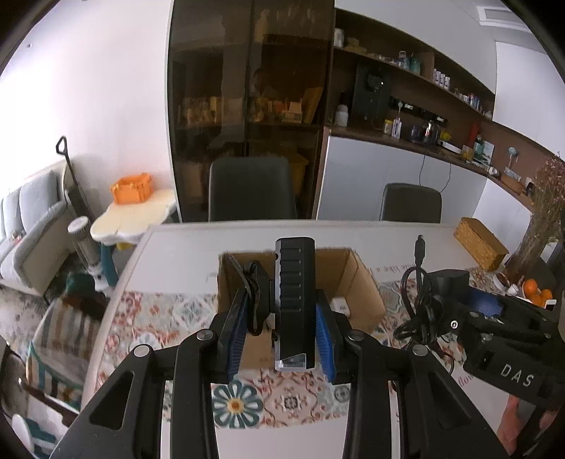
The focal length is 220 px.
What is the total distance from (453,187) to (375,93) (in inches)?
33.33

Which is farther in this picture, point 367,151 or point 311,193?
point 311,193

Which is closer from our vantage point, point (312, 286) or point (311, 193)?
point (312, 286)

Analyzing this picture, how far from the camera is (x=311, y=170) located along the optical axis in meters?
1.253

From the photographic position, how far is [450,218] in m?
1.281

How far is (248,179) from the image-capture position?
36.68 inches

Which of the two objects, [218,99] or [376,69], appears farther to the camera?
[376,69]

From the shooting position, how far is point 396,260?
1.938 ft

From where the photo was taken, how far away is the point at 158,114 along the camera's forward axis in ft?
3.759

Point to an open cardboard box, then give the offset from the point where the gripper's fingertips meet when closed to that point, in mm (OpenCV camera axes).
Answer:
[364, 282], offset (140, 37, 208)

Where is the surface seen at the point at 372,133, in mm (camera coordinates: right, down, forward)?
(566, -657, 1134)

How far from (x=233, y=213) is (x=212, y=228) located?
308 mm

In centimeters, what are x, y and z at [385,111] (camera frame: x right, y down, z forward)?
(73.2, -89.7, 119.0)

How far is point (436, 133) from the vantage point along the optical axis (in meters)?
1.106

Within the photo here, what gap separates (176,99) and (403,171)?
1.352 metres

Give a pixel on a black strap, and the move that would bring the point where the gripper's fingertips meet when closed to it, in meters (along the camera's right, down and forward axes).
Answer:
(256, 297), offset (-0.013, -0.003, -0.014)

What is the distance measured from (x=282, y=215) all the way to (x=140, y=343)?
0.800 meters

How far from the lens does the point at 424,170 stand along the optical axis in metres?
1.097

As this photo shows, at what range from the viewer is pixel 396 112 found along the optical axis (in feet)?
4.048
